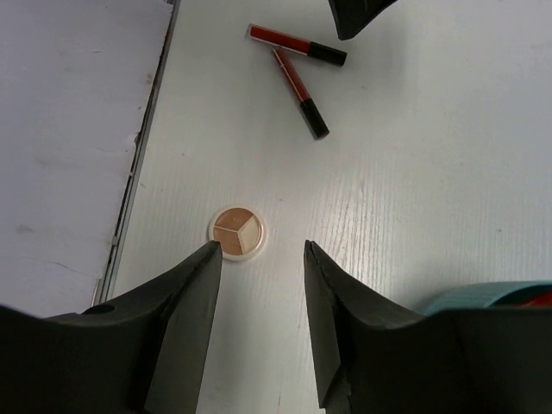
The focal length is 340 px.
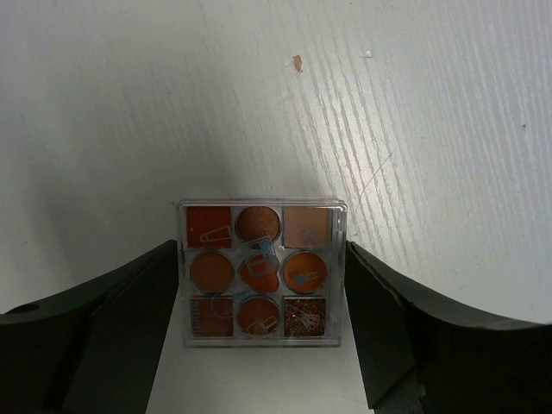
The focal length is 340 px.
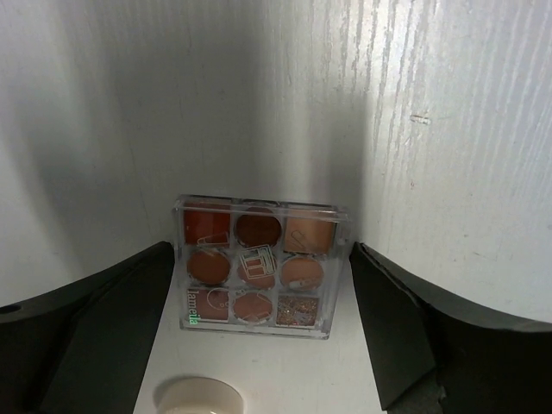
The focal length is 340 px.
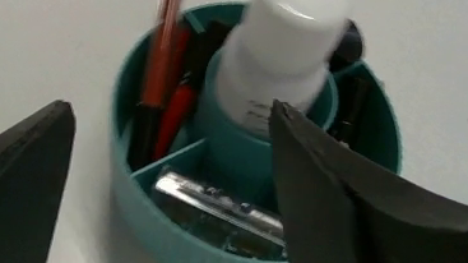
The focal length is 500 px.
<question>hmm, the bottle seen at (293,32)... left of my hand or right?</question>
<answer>Right</answer>
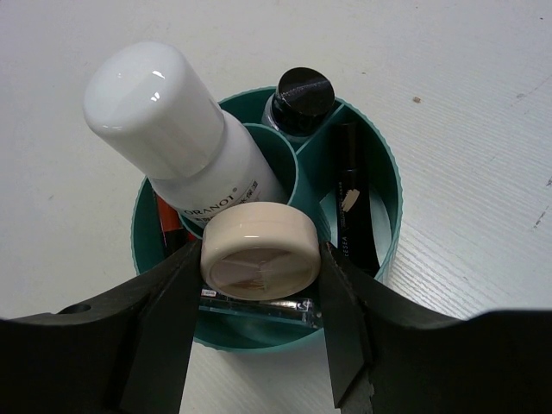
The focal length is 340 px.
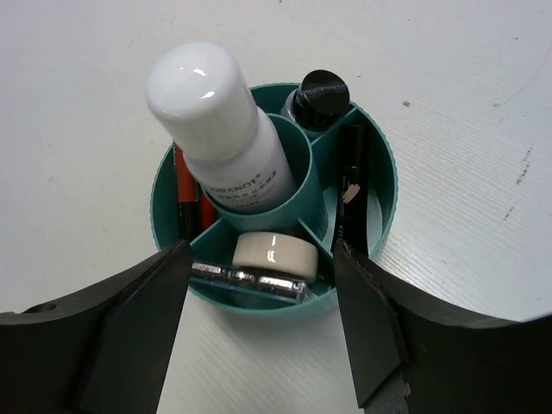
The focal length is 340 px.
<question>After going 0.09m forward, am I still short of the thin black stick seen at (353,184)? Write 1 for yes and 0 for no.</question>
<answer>0</answer>
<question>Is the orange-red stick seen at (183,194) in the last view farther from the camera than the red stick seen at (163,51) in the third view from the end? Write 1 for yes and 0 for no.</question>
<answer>0</answer>
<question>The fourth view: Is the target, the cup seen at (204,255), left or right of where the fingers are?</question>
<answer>Right</answer>
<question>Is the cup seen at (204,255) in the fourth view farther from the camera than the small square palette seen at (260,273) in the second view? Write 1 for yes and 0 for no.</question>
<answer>1</answer>
